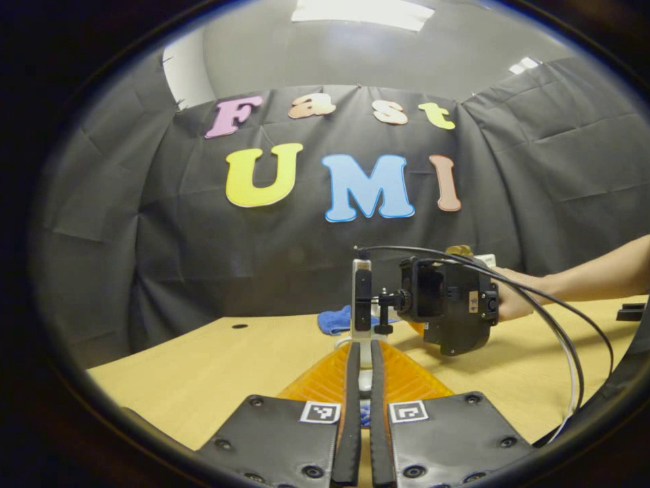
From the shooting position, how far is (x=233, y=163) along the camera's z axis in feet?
2.789

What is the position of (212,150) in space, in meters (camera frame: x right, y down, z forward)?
(-0.562, -0.496, 0.858)

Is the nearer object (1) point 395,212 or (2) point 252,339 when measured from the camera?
(2) point 252,339

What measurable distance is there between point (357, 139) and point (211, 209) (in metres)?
0.723

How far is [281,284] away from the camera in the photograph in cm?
81.3

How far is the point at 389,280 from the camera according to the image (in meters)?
0.807

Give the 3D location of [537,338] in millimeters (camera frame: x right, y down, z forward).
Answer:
(374, 201, 213)

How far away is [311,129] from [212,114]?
25.44 inches

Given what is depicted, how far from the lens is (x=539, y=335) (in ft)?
0.720

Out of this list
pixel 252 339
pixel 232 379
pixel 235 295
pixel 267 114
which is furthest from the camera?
pixel 267 114

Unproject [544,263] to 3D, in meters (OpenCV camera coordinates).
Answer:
(0.952, 0.097, 0.587)

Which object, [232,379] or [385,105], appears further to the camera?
[385,105]

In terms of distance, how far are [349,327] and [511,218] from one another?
94.1cm

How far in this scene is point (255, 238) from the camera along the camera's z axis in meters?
0.820

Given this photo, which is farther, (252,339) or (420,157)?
(420,157)

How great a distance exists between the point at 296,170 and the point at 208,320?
80.6cm

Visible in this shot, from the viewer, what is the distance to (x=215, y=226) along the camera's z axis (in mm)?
819

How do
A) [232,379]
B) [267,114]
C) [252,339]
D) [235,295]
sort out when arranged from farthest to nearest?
[267,114]
[235,295]
[252,339]
[232,379]

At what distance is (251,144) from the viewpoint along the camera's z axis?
88.5 centimetres

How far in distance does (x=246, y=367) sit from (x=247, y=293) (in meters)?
0.484

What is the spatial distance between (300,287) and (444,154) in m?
0.974

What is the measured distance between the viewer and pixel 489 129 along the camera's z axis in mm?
816

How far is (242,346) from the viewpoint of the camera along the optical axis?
479mm
